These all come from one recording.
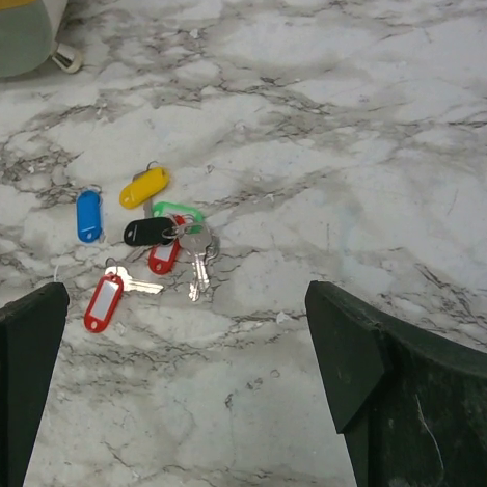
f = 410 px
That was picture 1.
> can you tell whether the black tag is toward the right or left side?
Left
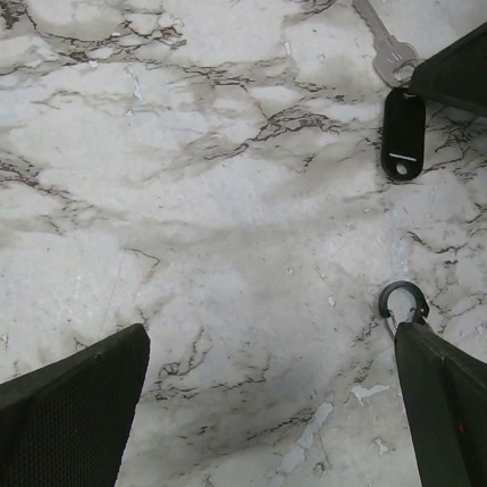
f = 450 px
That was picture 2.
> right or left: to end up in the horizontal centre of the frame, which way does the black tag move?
Left
